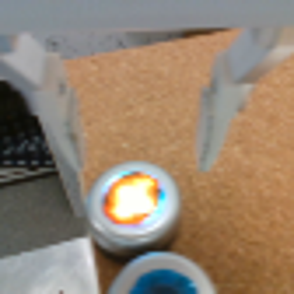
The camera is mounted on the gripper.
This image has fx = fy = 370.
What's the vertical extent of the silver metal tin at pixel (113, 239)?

The silver metal tin at pixel (113, 239) stands 3.9cm high.

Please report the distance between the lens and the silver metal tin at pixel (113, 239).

The silver metal tin at pixel (113, 239) has a depth from the camera of 24.4cm.

